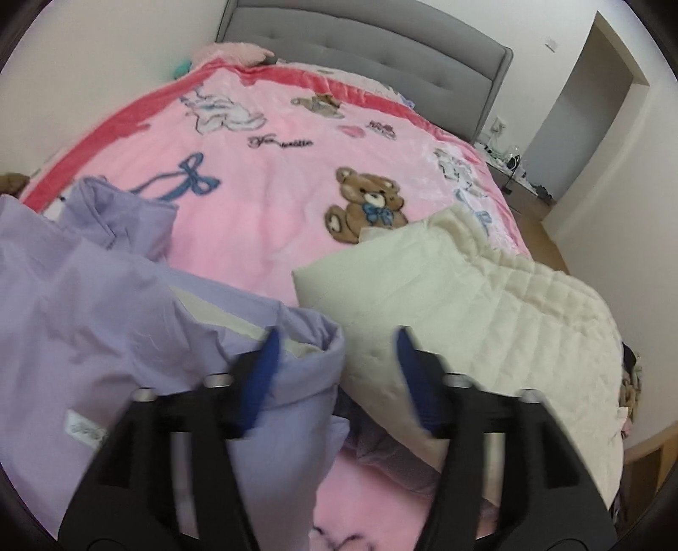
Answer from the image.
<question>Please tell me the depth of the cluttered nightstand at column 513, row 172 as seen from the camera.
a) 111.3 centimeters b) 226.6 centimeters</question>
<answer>a</answer>
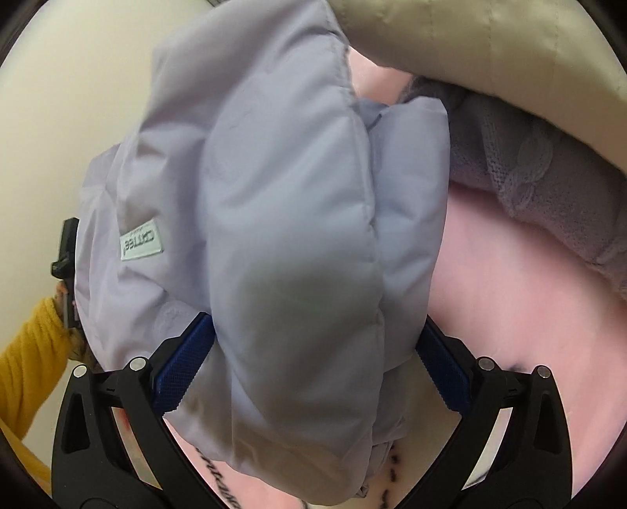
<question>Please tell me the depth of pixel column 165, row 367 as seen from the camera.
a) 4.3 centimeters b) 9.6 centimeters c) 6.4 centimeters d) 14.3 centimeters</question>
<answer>c</answer>
